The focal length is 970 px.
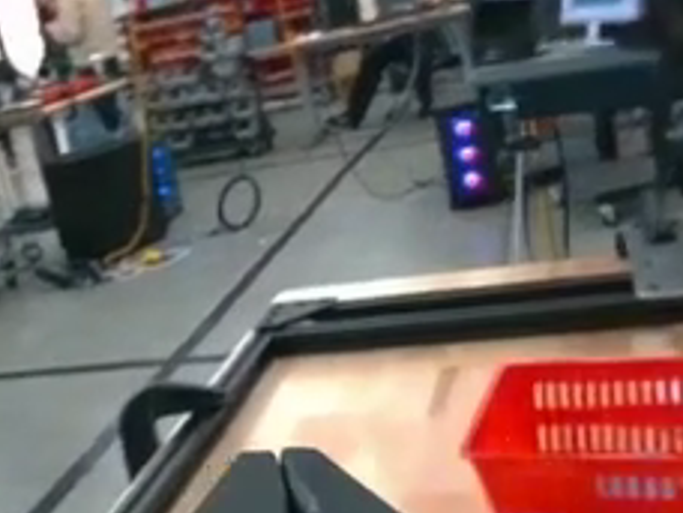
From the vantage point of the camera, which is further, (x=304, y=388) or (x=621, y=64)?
(x=621, y=64)

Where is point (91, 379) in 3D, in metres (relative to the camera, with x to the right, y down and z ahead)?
(-0.836, 0.409, 3.141)

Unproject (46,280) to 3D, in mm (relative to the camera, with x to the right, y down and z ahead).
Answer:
(-1382, 110, 4398)

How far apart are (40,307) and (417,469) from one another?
3.675 m

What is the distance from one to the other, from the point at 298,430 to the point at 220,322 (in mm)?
2814

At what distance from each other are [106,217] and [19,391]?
1.333m

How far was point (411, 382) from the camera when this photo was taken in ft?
2.319

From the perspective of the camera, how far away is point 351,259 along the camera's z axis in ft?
12.527

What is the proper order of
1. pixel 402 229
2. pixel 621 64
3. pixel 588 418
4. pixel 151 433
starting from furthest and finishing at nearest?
pixel 402 229 → pixel 621 64 → pixel 151 433 → pixel 588 418

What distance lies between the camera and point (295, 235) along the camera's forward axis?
433.4 cm

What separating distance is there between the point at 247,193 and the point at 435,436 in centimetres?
458.9

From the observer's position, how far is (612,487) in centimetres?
45.6

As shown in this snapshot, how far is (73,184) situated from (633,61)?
137.29 inches

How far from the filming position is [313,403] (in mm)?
700

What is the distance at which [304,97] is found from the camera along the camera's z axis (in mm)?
5759

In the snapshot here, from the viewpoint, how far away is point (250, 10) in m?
5.453

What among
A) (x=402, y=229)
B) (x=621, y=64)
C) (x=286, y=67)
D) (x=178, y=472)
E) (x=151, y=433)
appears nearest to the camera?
(x=178, y=472)

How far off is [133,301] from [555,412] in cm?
344.1

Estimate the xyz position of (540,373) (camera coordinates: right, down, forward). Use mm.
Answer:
(108, 66, 560)

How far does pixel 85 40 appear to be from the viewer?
520.1 centimetres

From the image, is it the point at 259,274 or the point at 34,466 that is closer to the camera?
the point at 34,466

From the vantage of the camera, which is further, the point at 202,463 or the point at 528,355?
the point at 528,355

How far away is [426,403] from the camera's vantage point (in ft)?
2.196
